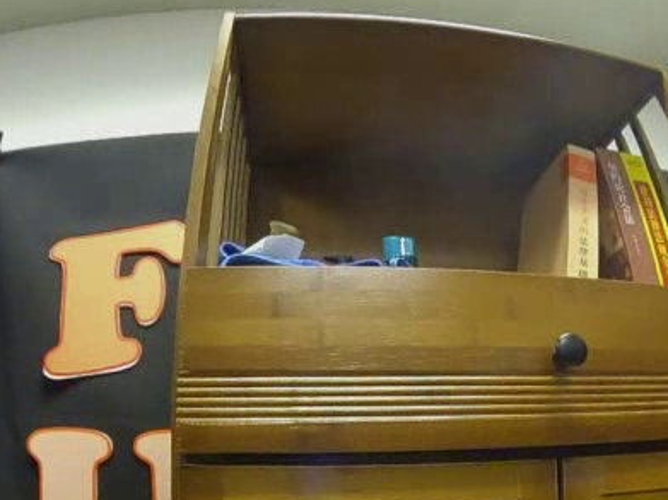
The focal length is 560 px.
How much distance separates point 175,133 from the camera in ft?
4.011

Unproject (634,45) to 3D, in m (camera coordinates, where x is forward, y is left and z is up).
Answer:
(2.150, -1.363, 1.210)

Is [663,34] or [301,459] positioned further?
[663,34]

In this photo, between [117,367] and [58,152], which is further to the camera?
[58,152]

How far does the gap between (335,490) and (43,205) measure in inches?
39.35

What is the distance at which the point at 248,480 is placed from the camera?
0.324 meters

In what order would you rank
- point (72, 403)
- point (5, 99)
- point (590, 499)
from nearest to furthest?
point (590, 499) < point (72, 403) < point (5, 99)

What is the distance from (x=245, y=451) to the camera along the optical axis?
0.325m

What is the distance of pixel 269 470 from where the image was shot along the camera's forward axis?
328 millimetres

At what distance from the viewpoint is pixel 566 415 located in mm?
352

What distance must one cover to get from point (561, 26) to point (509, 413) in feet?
8.017

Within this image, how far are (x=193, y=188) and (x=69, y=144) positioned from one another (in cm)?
90.8

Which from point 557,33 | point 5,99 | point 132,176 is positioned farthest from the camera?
point 557,33

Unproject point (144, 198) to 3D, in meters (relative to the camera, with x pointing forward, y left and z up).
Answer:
(1.065, 0.377, 0.133)

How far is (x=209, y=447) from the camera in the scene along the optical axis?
0.325m

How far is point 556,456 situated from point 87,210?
0.997m

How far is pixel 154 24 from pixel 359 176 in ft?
5.325

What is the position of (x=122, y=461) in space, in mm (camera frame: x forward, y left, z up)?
(778, 351, -375)

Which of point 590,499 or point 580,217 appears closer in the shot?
point 590,499

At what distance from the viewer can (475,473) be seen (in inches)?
13.28

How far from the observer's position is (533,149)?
2.856 ft

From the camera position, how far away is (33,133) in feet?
4.072

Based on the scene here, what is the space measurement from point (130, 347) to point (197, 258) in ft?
1.708
